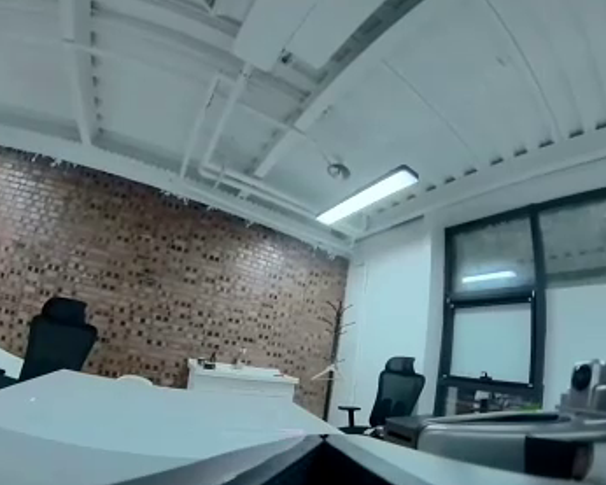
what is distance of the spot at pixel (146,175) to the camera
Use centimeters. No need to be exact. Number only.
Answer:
270
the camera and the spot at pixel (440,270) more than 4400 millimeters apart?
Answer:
nope
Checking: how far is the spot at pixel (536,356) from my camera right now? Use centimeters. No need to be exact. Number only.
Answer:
152
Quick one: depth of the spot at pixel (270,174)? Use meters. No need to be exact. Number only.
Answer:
3.03
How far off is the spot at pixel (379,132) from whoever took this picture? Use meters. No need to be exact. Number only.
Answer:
2.24
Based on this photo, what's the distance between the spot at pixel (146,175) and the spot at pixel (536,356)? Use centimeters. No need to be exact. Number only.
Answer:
405
